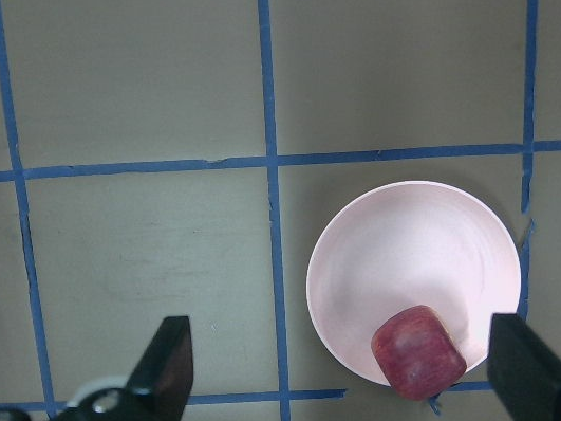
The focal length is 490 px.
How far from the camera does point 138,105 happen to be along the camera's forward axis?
0.461 meters

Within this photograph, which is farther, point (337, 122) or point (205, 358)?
point (205, 358)

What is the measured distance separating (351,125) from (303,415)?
29.4 cm

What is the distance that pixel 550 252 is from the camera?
466 millimetres

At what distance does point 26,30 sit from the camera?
0.454 m

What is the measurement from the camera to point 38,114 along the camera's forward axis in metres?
0.466

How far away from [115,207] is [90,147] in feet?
0.198

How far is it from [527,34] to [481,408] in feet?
1.203

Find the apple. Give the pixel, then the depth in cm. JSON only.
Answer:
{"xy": [417, 351], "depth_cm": 41.5}

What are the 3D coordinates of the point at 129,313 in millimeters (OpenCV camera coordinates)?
(-148, 101, 494)

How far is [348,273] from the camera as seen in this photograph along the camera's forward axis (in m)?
0.473

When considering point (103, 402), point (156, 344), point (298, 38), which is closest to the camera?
point (103, 402)

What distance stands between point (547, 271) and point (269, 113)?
0.308 meters

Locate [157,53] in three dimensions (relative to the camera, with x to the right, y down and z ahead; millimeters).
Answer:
(-111, -142, 453)

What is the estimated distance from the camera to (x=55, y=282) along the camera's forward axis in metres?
0.492

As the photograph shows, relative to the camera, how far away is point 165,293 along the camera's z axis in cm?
48.9

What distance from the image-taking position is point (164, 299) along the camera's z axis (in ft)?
1.609

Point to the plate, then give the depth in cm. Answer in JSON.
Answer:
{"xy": [411, 253], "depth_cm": 46.8}
